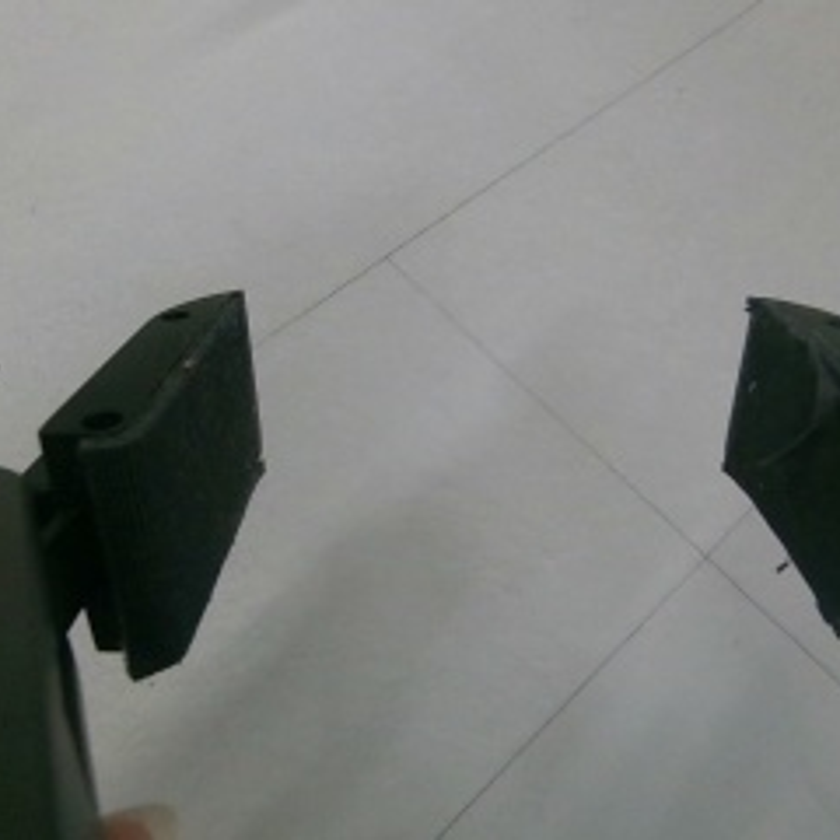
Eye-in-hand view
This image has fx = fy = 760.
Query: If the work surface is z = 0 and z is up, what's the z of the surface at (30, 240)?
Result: Its height is 0.0 centimetres.
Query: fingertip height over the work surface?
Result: The tips are 4.3 centimetres up.
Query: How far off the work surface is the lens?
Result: The camera is at 13.7 centimetres.
